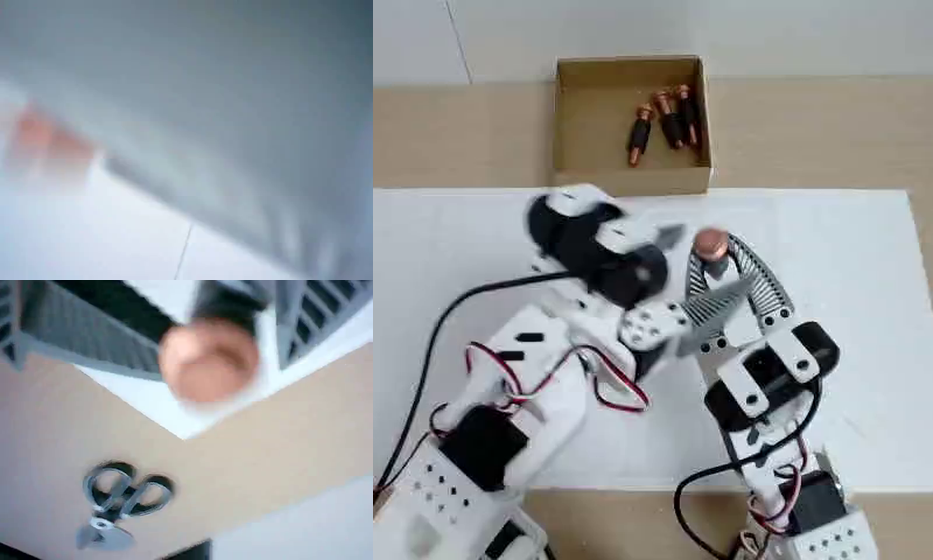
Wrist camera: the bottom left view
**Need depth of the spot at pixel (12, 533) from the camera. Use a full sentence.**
The camera sees the spot at pixel (12, 533) at a depth of 0.275 metres.

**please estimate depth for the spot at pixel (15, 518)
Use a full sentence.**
Along the camera's viewing axis, the spot at pixel (15, 518) is 0.277 metres out.

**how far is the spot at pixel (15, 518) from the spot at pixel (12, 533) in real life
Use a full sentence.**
The segment joining the spot at pixel (12, 533) and the spot at pixel (15, 518) has a length of 0.015 metres.

